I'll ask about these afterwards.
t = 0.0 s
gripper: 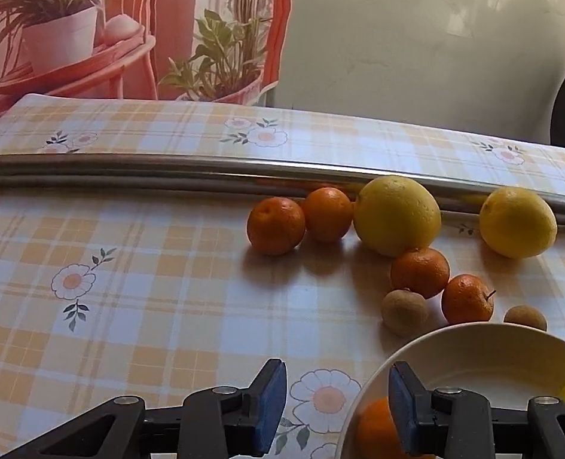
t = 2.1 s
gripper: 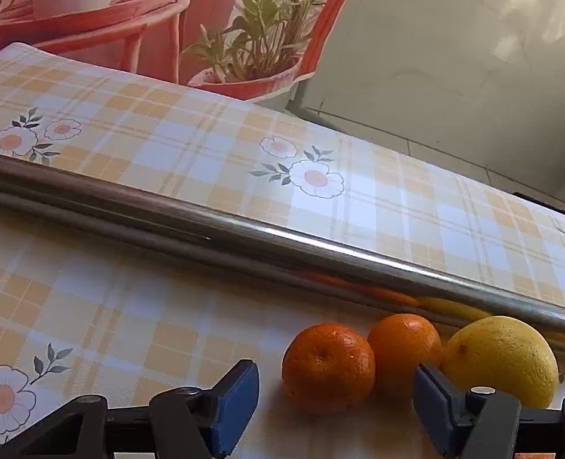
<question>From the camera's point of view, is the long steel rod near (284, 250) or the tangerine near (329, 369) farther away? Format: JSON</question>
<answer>{"result": "long steel rod"}</answer>
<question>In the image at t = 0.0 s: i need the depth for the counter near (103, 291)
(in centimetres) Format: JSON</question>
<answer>{"result_cm": 27}</answer>
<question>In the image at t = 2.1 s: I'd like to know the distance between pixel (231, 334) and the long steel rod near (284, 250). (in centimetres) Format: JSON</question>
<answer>{"result_cm": 5}</answer>
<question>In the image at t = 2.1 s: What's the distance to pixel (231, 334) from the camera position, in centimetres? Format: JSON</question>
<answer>{"result_cm": 20}</answer>
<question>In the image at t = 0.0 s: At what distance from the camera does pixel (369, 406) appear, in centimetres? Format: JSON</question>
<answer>{"result_cm": 19}</answer>
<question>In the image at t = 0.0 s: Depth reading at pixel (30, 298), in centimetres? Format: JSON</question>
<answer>{"result_cm": 26}</answer>
